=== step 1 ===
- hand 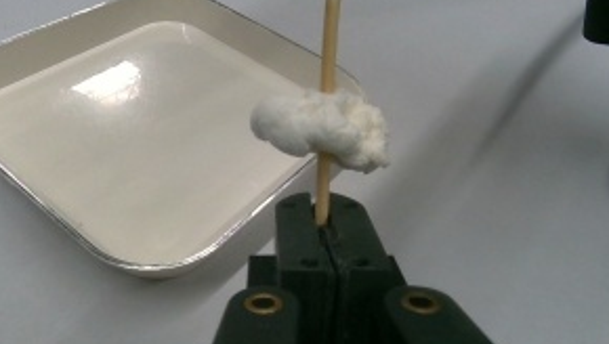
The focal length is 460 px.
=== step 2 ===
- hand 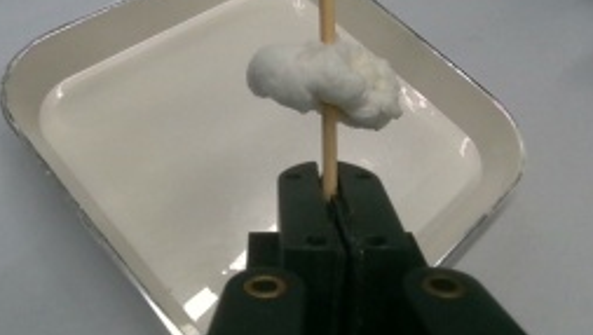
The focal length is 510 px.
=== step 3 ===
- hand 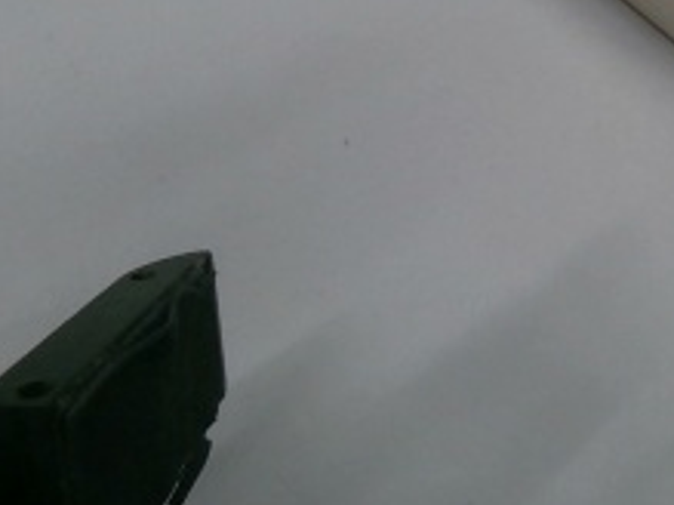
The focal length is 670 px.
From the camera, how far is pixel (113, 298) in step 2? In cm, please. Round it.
15 cm.

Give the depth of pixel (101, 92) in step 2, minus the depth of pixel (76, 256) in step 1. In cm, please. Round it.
3 cm.

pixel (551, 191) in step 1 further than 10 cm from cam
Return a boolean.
True

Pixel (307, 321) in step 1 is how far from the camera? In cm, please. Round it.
8 cm.

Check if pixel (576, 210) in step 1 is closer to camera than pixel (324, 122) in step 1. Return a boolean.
False

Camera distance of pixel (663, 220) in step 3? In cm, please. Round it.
14 cm.

